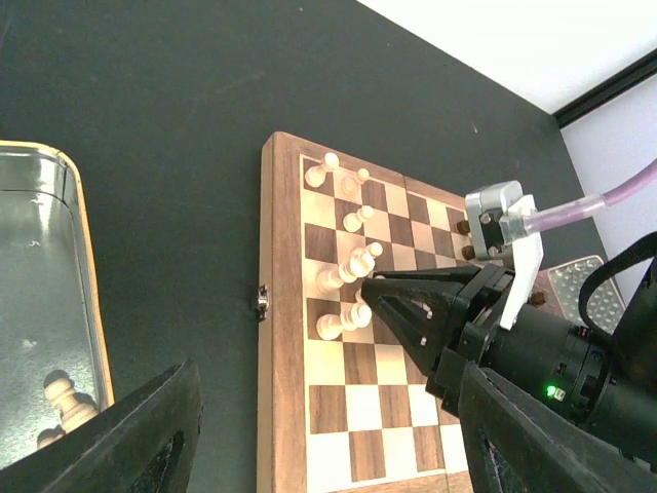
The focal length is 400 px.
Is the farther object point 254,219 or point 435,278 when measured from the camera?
point 254,219

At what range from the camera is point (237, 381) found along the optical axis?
0.878 feet

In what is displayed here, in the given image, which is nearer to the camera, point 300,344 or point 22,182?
point 22,182

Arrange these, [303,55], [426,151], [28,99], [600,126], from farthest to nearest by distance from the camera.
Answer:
[600,126] > [426,151] > [303,55] > [28,99]

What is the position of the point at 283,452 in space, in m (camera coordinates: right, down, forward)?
(-0.028, 0.123, 0.243)

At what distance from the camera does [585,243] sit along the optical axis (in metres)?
0.672

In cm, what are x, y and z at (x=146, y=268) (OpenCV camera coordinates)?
(-12.0, 1.3, 26.2)

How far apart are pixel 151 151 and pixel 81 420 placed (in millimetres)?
182

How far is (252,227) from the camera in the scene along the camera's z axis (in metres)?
0.318

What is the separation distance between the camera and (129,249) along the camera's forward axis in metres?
0.260

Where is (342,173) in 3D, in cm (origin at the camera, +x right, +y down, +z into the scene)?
(1.1, -6.8, 36.1)

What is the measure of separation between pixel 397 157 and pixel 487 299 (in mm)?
248

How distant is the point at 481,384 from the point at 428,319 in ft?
0.668

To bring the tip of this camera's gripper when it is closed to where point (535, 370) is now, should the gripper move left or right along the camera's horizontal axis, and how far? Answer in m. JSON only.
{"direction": "right", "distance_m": 0.112}

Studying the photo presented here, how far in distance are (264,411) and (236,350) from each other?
44 millimetres

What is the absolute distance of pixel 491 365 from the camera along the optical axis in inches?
9.25

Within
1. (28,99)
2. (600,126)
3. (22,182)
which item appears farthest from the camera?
(600,126)

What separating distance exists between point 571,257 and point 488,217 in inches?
19.45

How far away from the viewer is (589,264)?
56.8 centimetres

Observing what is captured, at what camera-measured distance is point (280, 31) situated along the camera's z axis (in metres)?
0.427

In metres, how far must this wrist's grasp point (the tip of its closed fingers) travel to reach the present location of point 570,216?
0.173

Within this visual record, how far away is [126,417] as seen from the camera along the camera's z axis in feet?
0.213

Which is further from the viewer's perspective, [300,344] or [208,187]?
[208,187]

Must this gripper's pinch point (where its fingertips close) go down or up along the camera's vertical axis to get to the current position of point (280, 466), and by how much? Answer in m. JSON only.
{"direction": "down", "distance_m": 0.097}

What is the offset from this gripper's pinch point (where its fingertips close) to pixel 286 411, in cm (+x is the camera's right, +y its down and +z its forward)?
(-2.8, 7.0, 15.8)

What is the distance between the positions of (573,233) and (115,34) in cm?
68.3

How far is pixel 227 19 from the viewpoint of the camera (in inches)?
15.28
